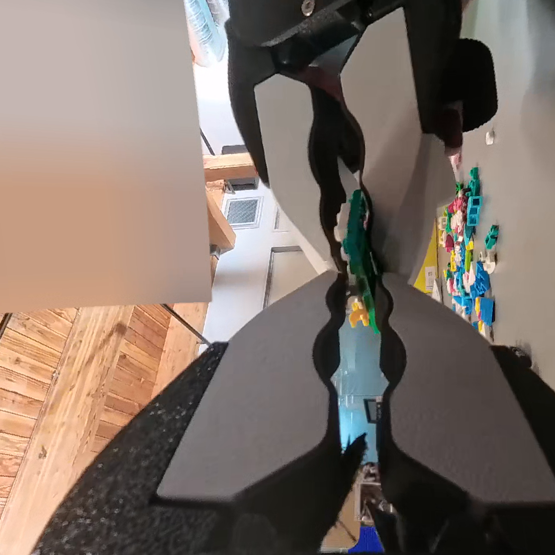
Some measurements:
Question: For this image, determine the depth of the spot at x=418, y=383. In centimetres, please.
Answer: 7.8 cm

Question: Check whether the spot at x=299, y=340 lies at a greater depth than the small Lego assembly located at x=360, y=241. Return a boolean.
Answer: false

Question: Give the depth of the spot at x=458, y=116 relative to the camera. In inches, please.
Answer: 5.5 in

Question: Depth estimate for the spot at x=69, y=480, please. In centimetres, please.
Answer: 301.8 cm

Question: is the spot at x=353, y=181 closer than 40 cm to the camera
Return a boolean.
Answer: true

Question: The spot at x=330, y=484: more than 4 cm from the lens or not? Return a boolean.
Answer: true

